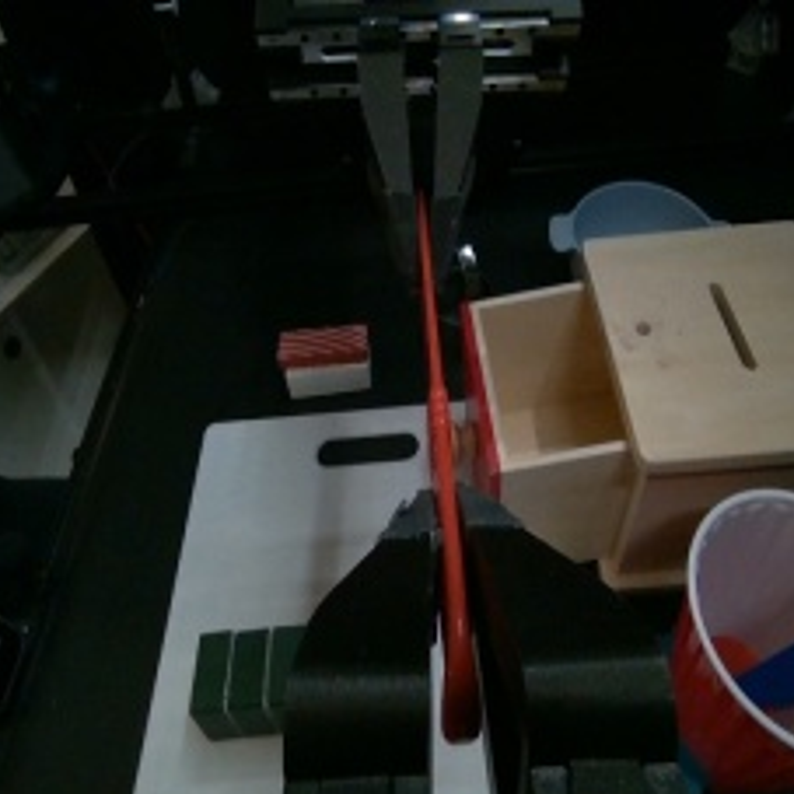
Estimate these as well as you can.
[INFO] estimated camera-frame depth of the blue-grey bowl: 52.0 centimeters
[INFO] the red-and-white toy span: 7.0 centimeters
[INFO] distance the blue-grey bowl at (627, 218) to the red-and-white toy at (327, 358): 30.8 centimeters
